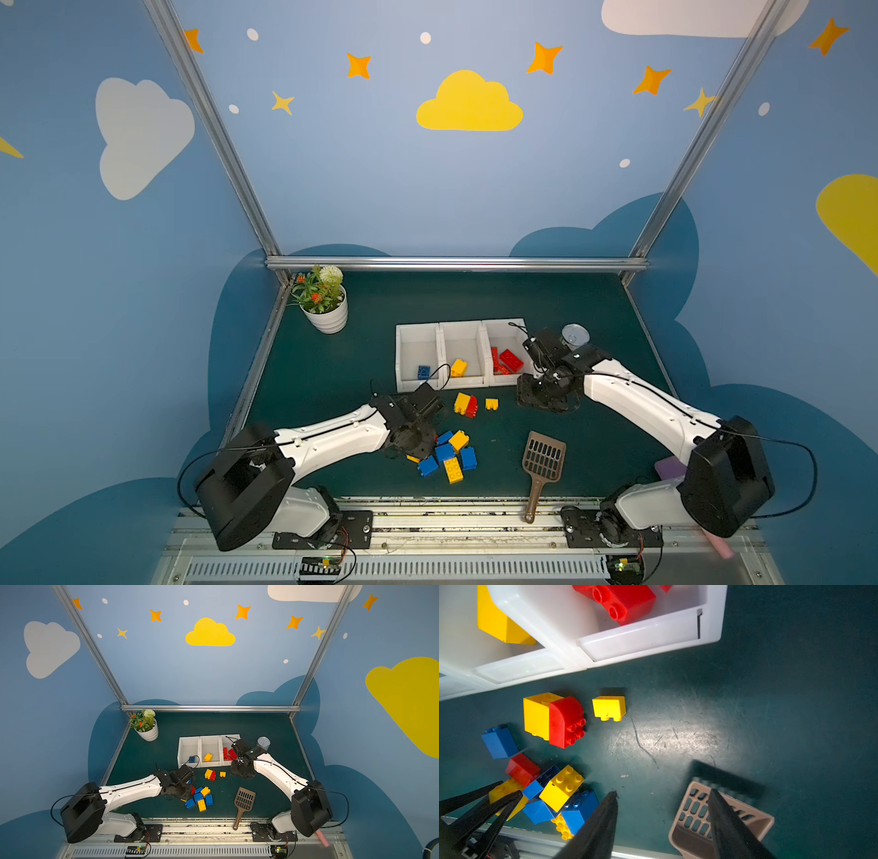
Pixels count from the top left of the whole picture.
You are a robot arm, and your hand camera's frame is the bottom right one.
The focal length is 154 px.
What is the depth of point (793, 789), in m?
0.17
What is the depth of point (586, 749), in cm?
20.8
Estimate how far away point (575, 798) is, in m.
0.21
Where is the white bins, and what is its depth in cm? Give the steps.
Pixel: (640, 632)
Endpoints: (521, 626), (722, 626)
Apparent size = 722 − 521 = 201 px
Actual size ≈ 13.6 cm
Depth = focal length × actual size ÷ apparent size = 154 × 13.6 ÷ 201 = 10.4 cm
